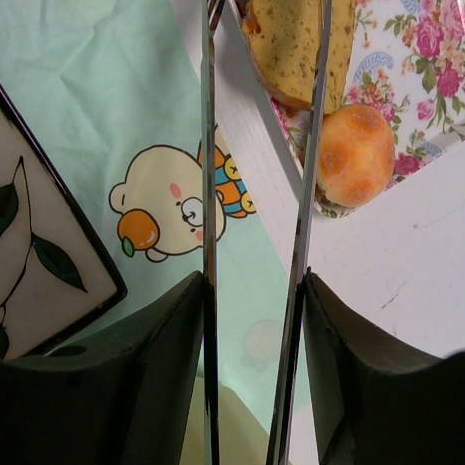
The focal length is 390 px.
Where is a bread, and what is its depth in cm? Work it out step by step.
Location: (355, 166)
Opposite edges: (351, 208), (361, 104)
Size in the image = √((361 − 351)² + (208 − 104)²) = 104 px
Actual size ≈ 6.9 cm
Depth = focal length × actual size ÷ size in the image = 390 × 6.9 ÷ 104 = 25.9 cm
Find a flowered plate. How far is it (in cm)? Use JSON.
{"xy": [33, 273], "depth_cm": 20.5}
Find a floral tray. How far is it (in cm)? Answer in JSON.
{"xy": [426, 65], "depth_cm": 30.7}
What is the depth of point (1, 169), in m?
0.189
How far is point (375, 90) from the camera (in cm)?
29.0
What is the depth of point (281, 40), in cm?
21.4
